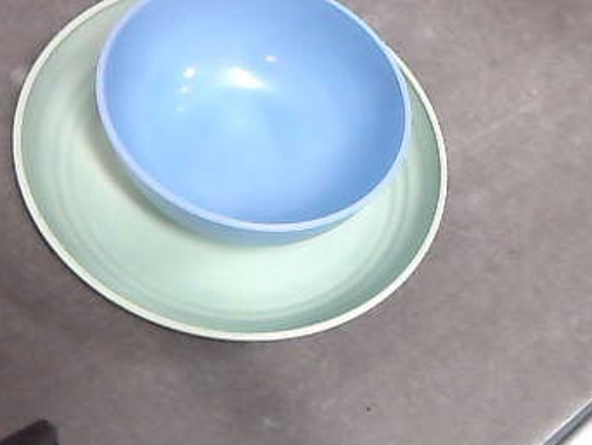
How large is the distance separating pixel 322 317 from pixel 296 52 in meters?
0.138

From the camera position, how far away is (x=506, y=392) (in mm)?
363

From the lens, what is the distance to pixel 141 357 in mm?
342

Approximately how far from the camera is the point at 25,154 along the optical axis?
0.353 m

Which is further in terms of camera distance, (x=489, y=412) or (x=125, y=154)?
(x=489, y=412)

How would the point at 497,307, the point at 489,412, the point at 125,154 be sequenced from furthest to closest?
the point at 497,307
the point at 489,412
the point at 125,154

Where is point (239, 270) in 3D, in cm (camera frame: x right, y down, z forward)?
(-2.6, 2.2, 36.3)

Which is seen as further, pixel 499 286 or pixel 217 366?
pixel 499 286

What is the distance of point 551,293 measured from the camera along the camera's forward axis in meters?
0.394

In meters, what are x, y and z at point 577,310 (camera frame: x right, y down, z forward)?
(0.144, 0.045, 0.392)

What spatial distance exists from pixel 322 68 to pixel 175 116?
77mm

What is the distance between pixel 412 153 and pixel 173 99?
0.122m

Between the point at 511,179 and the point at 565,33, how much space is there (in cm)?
12.2

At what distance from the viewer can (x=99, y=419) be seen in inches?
12.82

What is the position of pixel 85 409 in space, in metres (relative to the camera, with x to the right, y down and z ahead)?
(-0.086, 0.077, 0.327)

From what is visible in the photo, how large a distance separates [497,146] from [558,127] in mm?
44

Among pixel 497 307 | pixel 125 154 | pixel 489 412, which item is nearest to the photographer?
pixel 125 154

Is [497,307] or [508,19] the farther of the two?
[508,19]

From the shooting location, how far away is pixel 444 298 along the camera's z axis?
382 millimetres

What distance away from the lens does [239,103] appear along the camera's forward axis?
0.402 m

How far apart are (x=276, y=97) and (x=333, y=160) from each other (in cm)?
4.8

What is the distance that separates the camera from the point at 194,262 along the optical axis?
0.361m

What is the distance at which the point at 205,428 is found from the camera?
1.088ft
